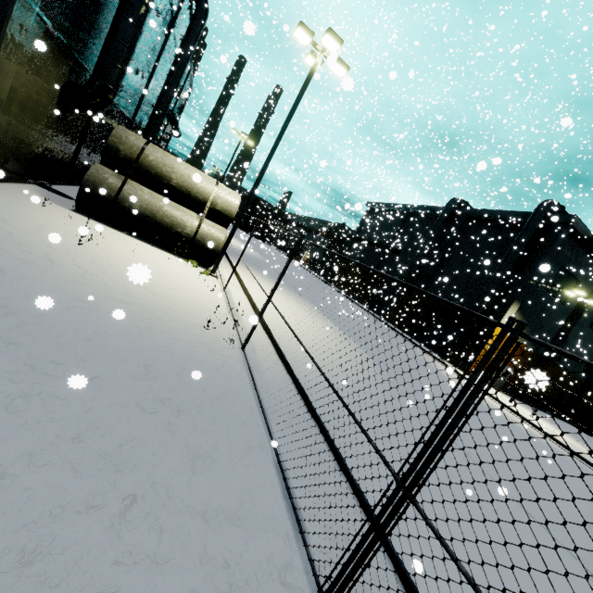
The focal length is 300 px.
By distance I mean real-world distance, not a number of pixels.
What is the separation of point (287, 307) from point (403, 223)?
114ft

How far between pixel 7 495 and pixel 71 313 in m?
3.34

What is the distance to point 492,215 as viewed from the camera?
30.4m

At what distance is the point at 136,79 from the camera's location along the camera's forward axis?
18.8 meters

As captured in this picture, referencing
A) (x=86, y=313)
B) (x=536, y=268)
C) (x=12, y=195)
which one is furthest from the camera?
(x=536, y=268)

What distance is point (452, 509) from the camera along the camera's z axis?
5.08 m

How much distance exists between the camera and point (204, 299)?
928cm

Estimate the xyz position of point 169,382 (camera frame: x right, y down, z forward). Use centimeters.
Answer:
(-199, 134, 463)

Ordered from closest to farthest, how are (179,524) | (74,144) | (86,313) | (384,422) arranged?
1. (179,524)
2. (86,313)
3. (384,422)
4. (74,144)

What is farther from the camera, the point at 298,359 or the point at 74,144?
the point at 74,144

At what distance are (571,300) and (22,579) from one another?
39.6m

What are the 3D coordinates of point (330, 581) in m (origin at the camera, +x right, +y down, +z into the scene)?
(0.32, 2.68, 2.79)

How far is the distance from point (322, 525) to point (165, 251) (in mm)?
11739

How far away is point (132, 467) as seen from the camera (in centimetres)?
305

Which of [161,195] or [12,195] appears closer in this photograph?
[12,195]

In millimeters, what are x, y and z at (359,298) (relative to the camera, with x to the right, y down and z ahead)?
(9426, 349, 44688)

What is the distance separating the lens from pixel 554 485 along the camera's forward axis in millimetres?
10188

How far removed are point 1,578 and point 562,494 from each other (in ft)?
46.3

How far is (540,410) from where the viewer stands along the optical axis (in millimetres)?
32094

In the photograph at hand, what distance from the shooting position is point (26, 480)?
249cm

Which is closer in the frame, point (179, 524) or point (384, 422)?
point (179, 524)

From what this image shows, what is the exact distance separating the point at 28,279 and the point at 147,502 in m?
4.80

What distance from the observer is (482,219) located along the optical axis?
1270 inches
